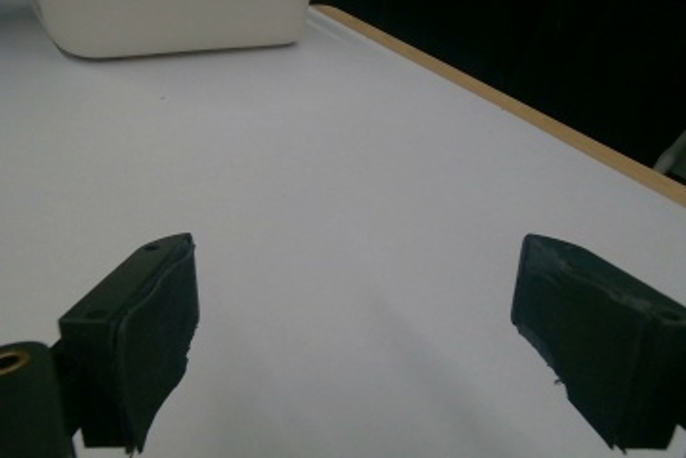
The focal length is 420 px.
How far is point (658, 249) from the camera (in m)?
0.276
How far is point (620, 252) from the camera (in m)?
0.267
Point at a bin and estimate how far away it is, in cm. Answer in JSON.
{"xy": [174, 25], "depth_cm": 35.7}
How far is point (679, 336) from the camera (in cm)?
6.2
